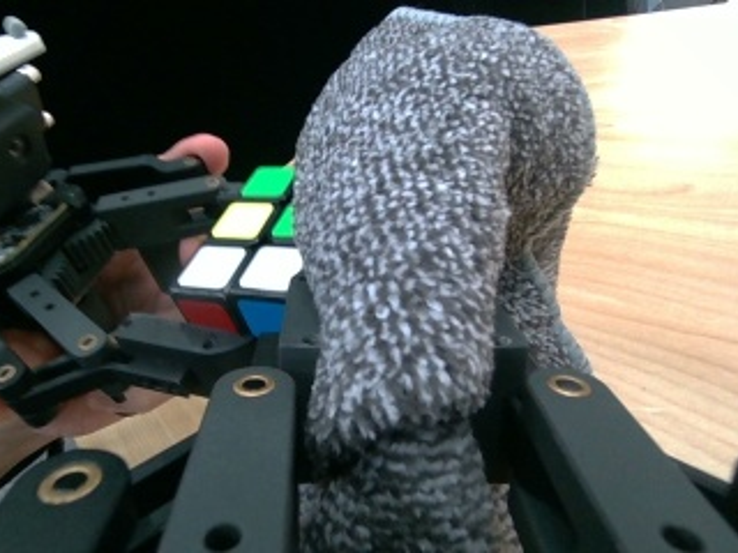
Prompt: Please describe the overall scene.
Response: A black gripper in the foreground holds a grey, textured piece of fabric above a light wooden surface. To the left, another black mechanical gripper is beside a colourful puzzle cube, and part of a person's hand is visible. The background at the top is mostly dark.

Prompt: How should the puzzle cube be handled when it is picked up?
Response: Grasp it firmly but gently by two opposite faces so that its layers do not twist.

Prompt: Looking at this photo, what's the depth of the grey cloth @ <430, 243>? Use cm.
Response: 7.4 cm

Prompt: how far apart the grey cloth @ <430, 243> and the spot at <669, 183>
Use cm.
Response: 28.5 cm

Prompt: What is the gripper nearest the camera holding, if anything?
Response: A grey, fuzzy cloth item.

